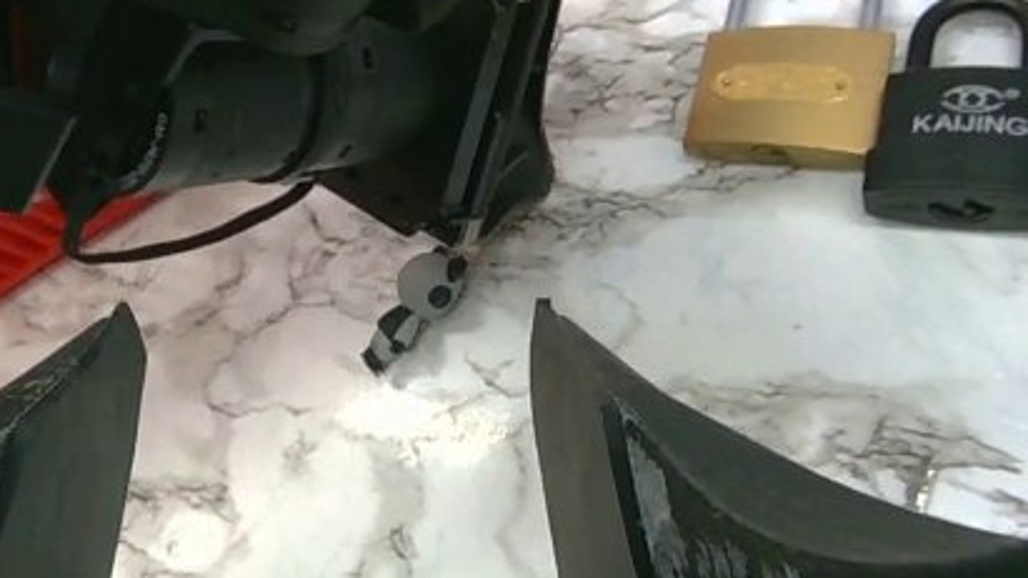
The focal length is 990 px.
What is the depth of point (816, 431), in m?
0.317
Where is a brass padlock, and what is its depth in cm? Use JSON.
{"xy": [786, 96], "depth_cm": 35.4}
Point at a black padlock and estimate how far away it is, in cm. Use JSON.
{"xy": [964, 153], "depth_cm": 30.5}
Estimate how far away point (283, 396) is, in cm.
42.2
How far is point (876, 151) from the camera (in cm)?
32.3
